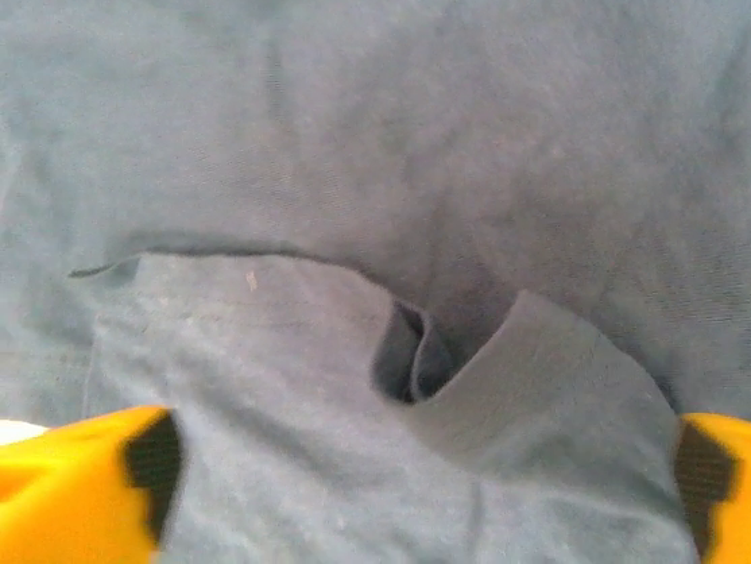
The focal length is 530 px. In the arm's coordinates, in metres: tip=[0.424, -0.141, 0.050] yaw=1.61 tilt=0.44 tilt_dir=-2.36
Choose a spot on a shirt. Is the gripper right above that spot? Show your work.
Shirt: at (445, 363)
Going straight down, the gripper lands at: (455, 393)
Error right in the picture ≈ -0.007 m
Error up in the picture ≈ 0.001 m
Picture right, in the arm's axes = (cos(yaw), sin(yaw)) = (cos(1.61), sin(1.61)) = (-0.039, 0.999)
Picture up, in the arm's axes = (-sin(yaw), cos(yaw)) = (-0.999, -0.039)
Move = error right * picture right + error up * picture up = -0.007 * (-0.039, 0.999) + 0.001 * (-0.999, -0.039) = (-0.001, -0.007) m
Goal = tip + move = (0.424, -0.141) + (-0.001, -0.007) = (0.423, -0.148) m
Length of the move = sqrt((-0.001)^2 + (-0.007)^2) = 0.007 m
Lined up (within 0.02 m)? 0.007 < 0.02, so yes
